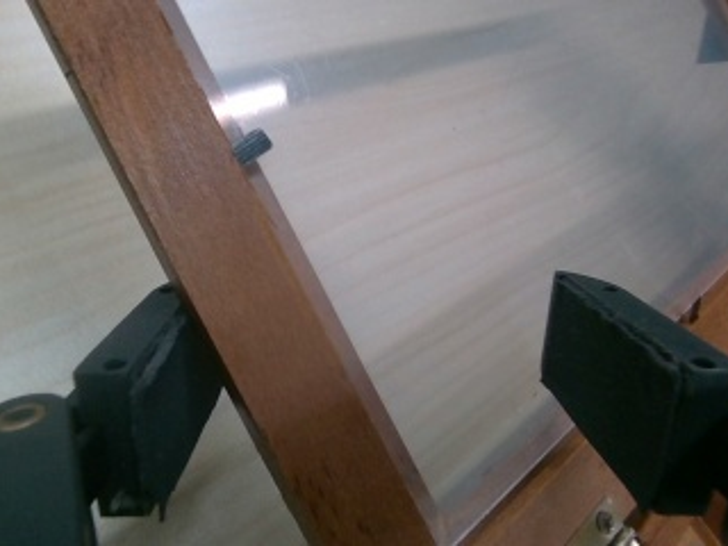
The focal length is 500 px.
Measured from the camera, the spot at pixel [437, 228] is 19.1 cm away.
Along the camera's viewing axis, the spot at pixel [635, 406] is 7.2 cm out.
Out of the spot at pixel [663, 494] and the spot at pixel [365, 262], closest to the camera is the spot at pixel [663, 494].
By my estimate, the spot at pixel [260, 412] is 7.2 cm from the camera.
